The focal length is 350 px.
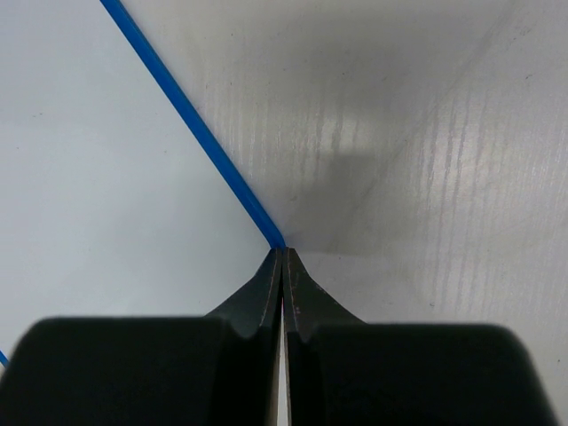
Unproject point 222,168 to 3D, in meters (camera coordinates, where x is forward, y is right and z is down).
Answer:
(0.155, -0.028, -0.022)

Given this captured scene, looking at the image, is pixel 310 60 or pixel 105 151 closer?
pixel 310 60

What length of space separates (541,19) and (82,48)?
0.186 metres

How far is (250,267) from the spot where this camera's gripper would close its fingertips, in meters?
0.020

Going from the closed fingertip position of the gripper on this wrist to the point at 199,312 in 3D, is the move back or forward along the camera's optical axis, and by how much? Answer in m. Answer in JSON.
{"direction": "forward", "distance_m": 0.027}

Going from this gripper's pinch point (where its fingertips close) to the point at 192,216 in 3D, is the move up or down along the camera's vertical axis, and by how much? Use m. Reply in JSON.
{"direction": "up", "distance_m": 0.018}

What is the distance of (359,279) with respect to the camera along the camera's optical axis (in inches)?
5.95

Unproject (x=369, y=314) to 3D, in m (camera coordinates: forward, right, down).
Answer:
(0.154, 0.038, 0.043)

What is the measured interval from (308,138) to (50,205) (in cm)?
14.5

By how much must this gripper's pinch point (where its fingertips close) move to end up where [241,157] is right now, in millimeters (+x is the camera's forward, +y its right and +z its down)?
(3, -18, -44)

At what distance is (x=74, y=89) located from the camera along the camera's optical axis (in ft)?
0.542

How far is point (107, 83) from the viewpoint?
160 mm

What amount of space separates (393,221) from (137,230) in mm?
124

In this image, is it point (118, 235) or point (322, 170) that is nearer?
point (322, 170)

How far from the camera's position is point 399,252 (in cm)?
14.4

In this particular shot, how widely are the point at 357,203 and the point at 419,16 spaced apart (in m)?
0.072

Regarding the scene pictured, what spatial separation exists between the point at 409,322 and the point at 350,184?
0.066 metres

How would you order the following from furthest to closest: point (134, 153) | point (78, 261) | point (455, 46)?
point (78, 261) → point (134, 153) → point (455, 46)

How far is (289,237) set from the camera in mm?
155

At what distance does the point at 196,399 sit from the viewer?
30 mm

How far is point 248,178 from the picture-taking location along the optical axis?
15.4 centimetres

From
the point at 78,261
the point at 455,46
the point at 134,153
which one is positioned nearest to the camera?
the point at 455,46

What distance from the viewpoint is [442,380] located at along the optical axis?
0.100 feet

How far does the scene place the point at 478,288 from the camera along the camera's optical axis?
0.139m

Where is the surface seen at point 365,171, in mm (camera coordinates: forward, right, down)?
(140, 32, -19)
